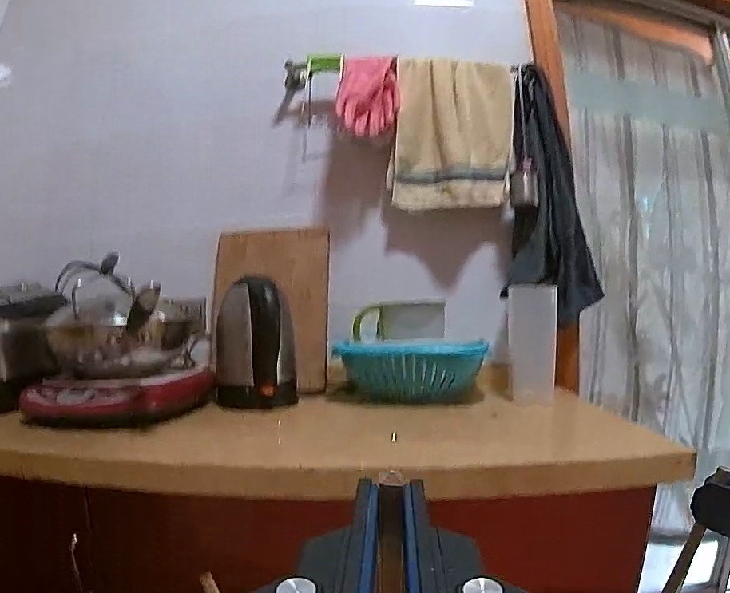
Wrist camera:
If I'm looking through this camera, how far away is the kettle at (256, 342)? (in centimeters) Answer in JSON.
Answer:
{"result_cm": 81.0}
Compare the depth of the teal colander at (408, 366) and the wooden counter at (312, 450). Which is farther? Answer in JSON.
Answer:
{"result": "teal colander"}
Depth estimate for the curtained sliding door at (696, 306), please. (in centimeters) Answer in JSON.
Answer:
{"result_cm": 124.6}
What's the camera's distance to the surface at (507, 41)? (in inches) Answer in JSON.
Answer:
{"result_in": 43.7}
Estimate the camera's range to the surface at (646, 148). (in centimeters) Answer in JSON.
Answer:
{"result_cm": 130.1}
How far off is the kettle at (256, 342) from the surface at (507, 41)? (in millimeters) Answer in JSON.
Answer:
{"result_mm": 962}
